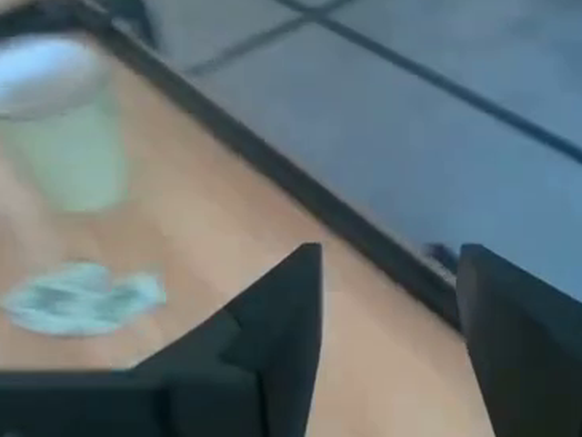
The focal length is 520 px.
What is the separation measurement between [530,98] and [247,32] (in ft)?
3.982

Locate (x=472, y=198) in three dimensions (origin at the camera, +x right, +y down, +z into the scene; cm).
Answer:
(58.2, -6.4, 161.6)

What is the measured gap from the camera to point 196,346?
6.7 cm

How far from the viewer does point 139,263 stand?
41.7 centimetres

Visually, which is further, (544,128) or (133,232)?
(544,128)

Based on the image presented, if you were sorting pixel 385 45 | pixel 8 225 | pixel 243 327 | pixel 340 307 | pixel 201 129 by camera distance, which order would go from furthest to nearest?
pixel 385 45
pixel 201 129
pixel 8 225
pixel 340 307
pixel 243 327

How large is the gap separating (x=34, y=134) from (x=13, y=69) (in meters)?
0.061

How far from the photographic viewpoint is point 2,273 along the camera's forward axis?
41.7cm

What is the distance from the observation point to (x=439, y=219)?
61.65 inches

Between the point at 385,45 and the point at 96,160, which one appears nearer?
the point at 96,160

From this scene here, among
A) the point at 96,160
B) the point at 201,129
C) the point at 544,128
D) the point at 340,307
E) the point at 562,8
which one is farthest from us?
the point at 562,8

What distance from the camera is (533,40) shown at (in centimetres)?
220.2

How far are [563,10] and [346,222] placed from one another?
254.2cm

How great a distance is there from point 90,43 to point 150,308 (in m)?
0.365

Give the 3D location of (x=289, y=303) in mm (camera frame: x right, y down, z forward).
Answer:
(0, 13, 78)

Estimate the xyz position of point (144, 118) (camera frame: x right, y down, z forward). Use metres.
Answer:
(-0.145, -0.100, 0.529)

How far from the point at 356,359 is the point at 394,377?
0.028 meters

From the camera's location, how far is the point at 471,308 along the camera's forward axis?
0.313 ft

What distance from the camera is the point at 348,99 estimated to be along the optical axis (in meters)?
1.939

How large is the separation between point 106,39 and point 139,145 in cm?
18.6

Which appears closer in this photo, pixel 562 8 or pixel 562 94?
pixel 562 94

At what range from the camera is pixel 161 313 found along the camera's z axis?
0.388 meters

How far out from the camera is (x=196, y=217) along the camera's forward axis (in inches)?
17.49
